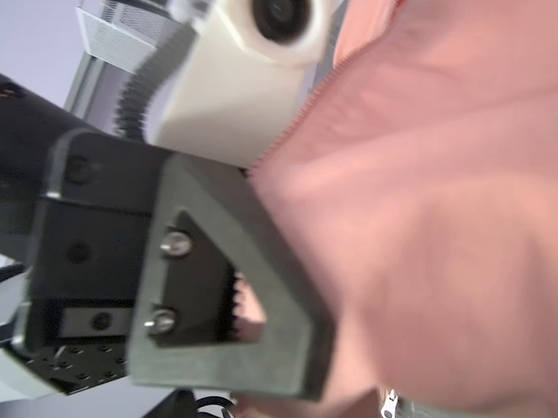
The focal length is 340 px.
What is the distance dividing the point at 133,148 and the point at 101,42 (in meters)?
0.608

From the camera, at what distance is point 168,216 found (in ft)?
0.351

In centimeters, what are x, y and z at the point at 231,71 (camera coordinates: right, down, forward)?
(-1.5, -4.5, 12.7)

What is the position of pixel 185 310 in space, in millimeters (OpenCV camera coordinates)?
(-26, 28, 108)

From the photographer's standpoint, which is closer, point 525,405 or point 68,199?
point 525,405

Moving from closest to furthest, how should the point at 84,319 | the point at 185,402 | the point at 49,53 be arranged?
the point at 185,402, the point at 84,319, the point at 49,53

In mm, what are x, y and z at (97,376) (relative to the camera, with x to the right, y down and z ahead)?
(-70, 64, 156)

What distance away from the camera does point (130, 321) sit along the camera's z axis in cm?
12.8

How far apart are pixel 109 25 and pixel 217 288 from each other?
57.8cm

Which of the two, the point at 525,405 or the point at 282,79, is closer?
the point at 525,405

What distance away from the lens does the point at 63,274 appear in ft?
0.380

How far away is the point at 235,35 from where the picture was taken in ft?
0.386

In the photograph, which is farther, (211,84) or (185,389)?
(211,84)

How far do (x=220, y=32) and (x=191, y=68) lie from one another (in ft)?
0.053

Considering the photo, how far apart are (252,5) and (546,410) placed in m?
0.125

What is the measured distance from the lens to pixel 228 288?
0.112 m

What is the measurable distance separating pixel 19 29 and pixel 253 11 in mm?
708

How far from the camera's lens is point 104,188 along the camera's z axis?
0.113 meters

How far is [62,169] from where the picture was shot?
0.108 metres

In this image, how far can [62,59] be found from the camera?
2.211ft

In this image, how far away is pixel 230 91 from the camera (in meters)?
0.130

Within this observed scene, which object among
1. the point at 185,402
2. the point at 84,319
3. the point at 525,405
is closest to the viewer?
the point at 525,405

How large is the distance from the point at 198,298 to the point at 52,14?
739 millimetres
